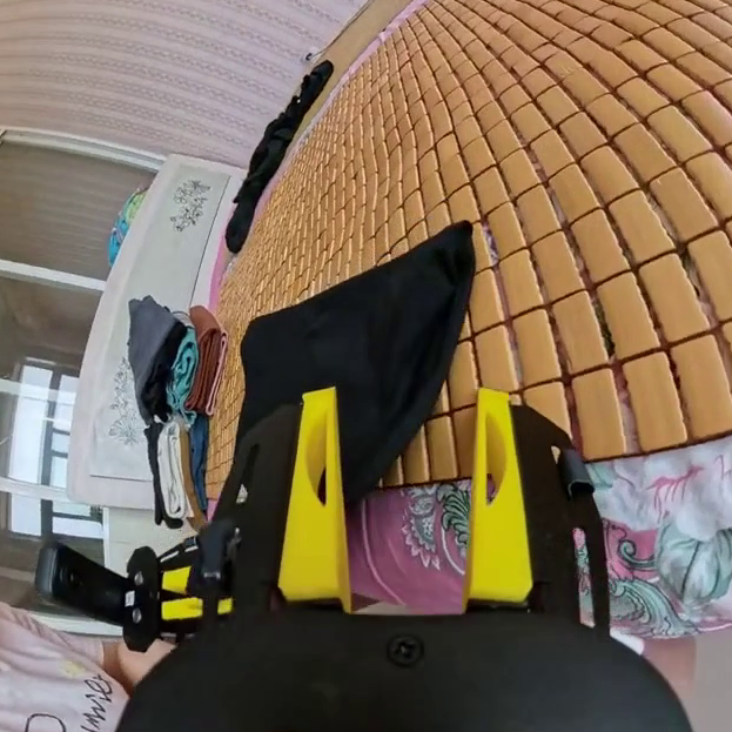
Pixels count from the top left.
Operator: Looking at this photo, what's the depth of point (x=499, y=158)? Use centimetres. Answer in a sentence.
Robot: The range from the camera to point (x=499, y=158) is 19.8 centimetres.
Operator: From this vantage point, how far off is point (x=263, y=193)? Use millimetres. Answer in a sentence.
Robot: Point (x=263, y=193) lies at roughly 1048 millimetres from the camera.
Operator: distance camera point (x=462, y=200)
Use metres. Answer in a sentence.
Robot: From the viewpoint of this photo, point (x=462, y=200) is 0.221 metres away.
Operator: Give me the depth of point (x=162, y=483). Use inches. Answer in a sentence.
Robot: The range from the camera to point (x=162, y=483) is 33.5 inches.
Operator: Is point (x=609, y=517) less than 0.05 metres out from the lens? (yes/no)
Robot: No.
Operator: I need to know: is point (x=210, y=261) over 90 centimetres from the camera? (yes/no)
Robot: Yes.
